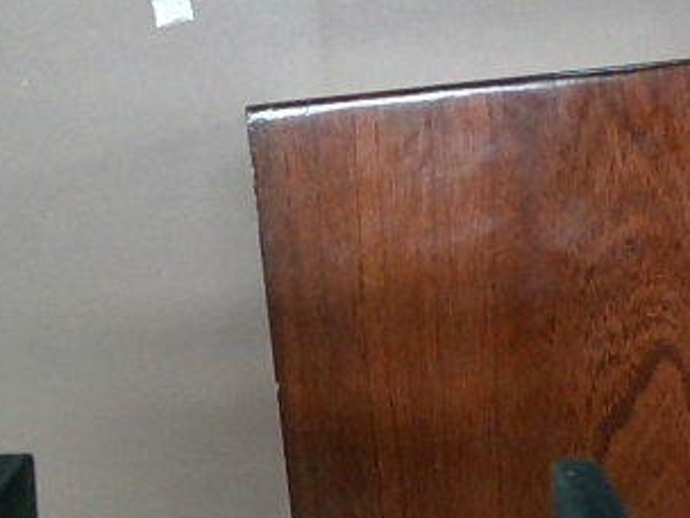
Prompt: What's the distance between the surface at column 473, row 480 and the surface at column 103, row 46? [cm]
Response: 35.2 centimetres

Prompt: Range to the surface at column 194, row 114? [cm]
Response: 55.5 centimetres

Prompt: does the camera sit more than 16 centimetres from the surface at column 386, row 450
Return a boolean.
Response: true

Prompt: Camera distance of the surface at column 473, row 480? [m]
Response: 0.374 metres

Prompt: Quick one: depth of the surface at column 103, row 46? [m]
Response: 0.547 metres

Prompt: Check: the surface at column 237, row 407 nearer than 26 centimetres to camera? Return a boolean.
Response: false

